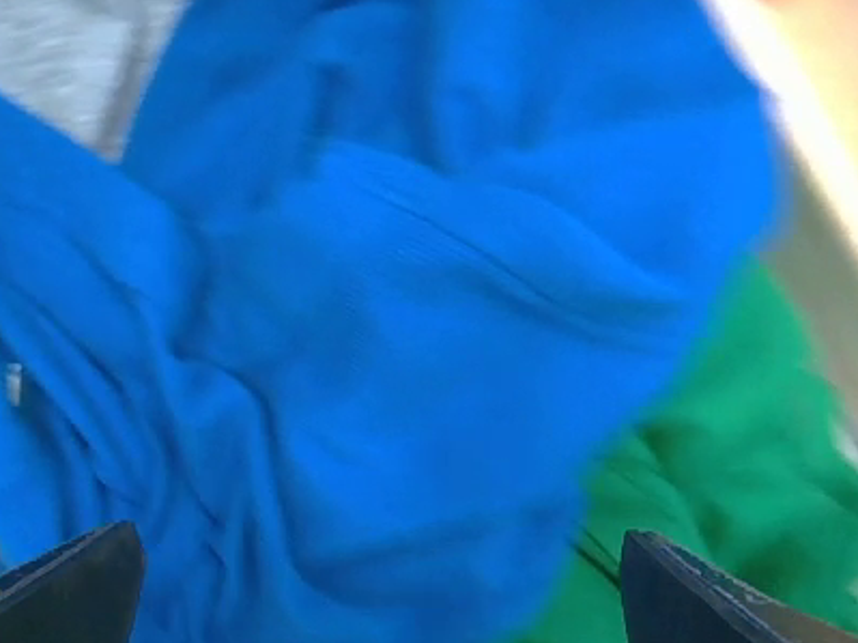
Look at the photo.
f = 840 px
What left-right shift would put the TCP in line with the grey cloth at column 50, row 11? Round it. Close to 10 cm to the left.
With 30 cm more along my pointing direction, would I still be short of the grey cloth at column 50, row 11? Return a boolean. False
